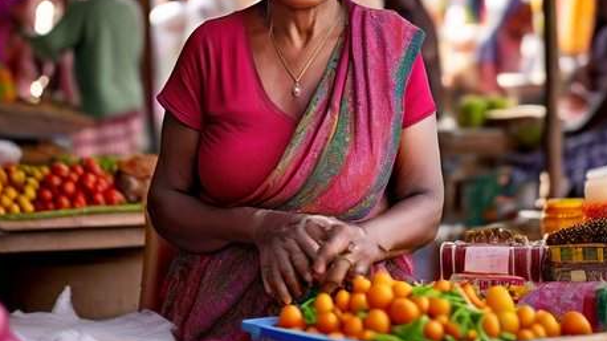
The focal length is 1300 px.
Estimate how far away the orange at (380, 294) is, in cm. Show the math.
Endpoints: (367, 295), (393, 295)
Physical span ≈ 4.9 cm
Apparent span = 393 − 367 = 26 px
Distance = focal length × physical span / apparent span = 1300 × 4.9 / 26 = 245.0 cm
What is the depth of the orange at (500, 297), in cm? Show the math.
Endpoints: (485, 300), (513, 300)
Physical span ≈ 5.2 cm
Apparent span = 513 − 485 = 28 px
Distance = focal length × physical span / apparent span = 1300 × 5.2 / 28 = 241.4 cm
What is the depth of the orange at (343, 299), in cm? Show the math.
Endpoints: (342, 288), (342, 310)
Physical span ≈ 4.1 cm
Apparent span = 310 − 288 = 22 px
Distance = focal length × physical span / apparent span = 1300 × 4.1 / 22 = 242.3 cm
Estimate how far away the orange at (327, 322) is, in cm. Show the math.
Endpoints: (316, 322), (339, 322)
Physical span ≈ 4.3 cm
Apparent span = 339 − 316 = 23 px
Distance = focal length × physical span / apparent span = 1300 × 4.3 / 23 = 243.0 cm
